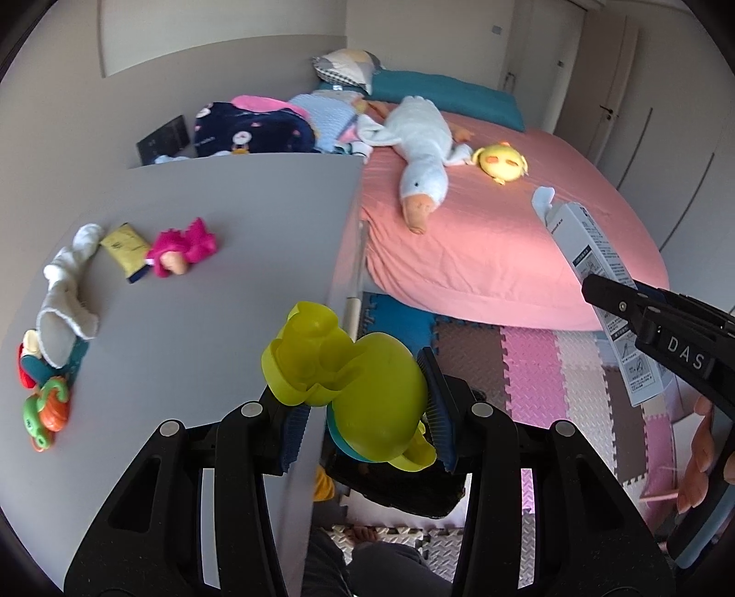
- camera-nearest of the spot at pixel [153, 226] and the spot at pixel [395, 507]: the spot at pixel [153, 226]
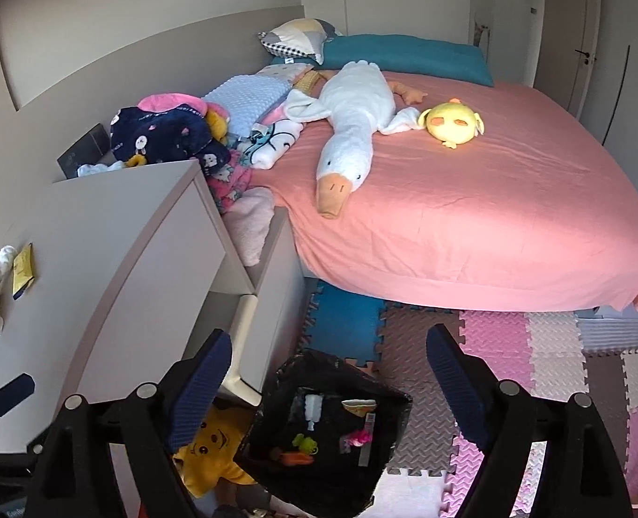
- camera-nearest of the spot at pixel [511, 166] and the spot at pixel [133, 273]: the spot at pixel [133, 273]
